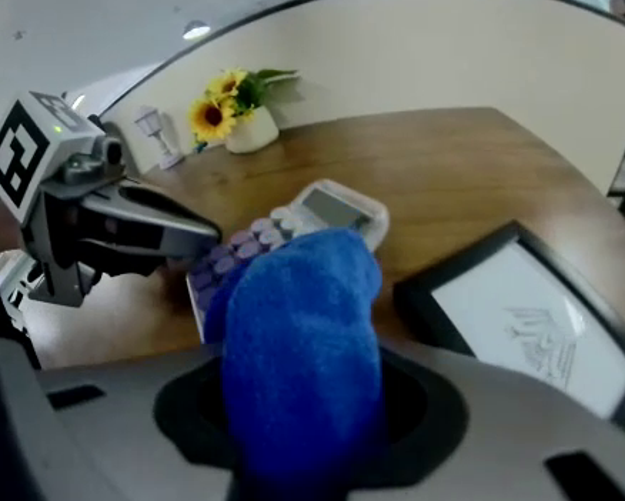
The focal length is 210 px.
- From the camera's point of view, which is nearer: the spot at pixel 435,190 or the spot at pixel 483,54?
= spot at pixel 435,190
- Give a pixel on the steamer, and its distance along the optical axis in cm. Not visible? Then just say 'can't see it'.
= can't see it
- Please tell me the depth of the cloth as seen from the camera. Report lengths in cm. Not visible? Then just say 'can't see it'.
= 7.0
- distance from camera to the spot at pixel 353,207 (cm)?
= 16.1
